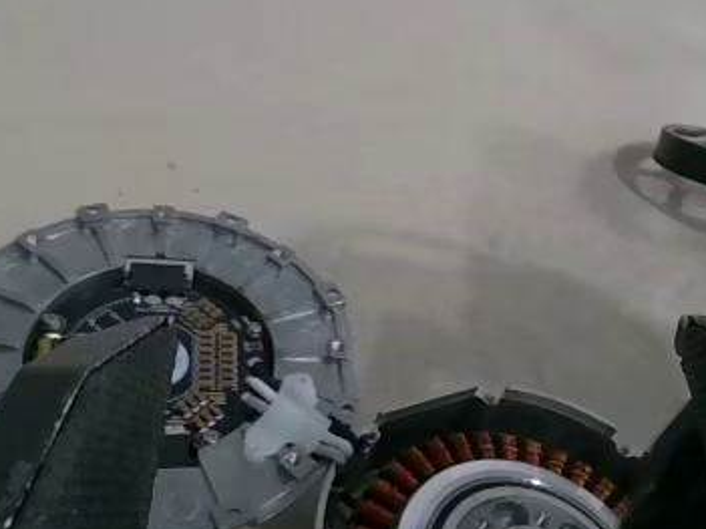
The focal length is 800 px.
Where in the image can you see the grey ridged lid?

(300, 312)

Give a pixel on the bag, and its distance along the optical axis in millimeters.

The camera can't see the bag from here.

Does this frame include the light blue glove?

no

